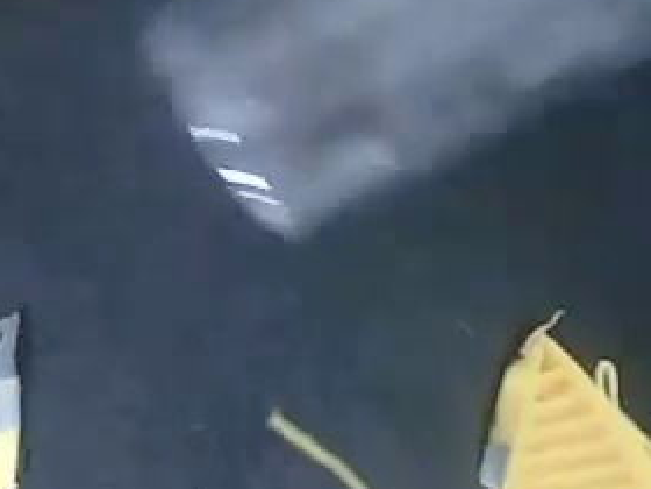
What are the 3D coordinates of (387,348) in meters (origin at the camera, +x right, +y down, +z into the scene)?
(0.013, 0.022, 0.231)

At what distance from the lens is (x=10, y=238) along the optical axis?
0.203 meters

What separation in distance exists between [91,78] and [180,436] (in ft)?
0.278

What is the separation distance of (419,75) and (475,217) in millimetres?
33

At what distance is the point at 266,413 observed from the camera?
0.765 feet

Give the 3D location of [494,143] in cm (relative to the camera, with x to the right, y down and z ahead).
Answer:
(3.2, -2.0, 21.2)

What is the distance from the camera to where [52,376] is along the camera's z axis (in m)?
0.220

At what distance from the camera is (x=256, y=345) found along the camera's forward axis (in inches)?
8.86

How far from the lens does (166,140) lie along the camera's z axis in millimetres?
200

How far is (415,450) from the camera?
245mm

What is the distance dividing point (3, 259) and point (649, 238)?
0.426 ft

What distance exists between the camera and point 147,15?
188mm

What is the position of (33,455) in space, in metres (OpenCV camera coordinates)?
(-0.064, 0.047, 0.229)

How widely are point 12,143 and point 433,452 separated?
117mm

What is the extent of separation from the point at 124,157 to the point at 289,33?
39 millimetres

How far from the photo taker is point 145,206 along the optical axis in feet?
0.674

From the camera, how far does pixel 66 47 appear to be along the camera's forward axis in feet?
0.616

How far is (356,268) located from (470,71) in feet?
0.150
